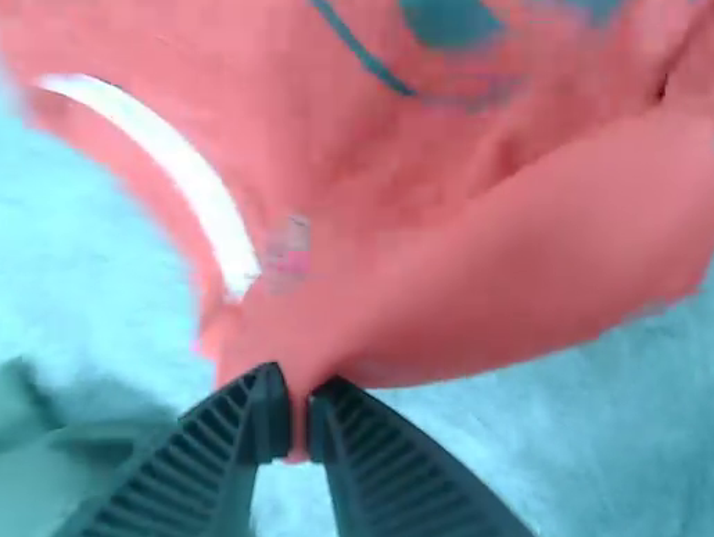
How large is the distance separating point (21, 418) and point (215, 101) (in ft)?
0.485

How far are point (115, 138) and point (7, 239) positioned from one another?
6.8 cm

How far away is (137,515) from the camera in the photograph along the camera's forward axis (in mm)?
85

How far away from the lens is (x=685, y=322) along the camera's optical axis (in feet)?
0.657

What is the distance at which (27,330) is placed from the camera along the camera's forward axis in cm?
24.6

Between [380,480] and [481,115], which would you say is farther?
[481,115]

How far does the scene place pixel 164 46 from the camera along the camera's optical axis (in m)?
0.216

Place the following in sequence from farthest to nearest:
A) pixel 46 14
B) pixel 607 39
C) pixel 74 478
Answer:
pixel 46 14, pixel 74 478, pixel 607 39

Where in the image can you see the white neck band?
(183, 163)

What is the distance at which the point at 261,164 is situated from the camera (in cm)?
20.5

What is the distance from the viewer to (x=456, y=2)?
0.630 feet

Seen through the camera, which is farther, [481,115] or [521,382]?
[521,382]

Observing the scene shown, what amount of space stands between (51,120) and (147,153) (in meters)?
0.052

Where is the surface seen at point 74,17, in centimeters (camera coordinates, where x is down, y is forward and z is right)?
(-9.2, 22.6, -10.3)

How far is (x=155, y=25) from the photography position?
0.718 ft

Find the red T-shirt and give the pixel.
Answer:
(472, 218)

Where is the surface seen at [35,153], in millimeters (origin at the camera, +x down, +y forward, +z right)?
(-44, 237, -123)

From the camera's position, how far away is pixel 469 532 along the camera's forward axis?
0.272 feet

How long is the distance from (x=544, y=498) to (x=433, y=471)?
139 millimetres
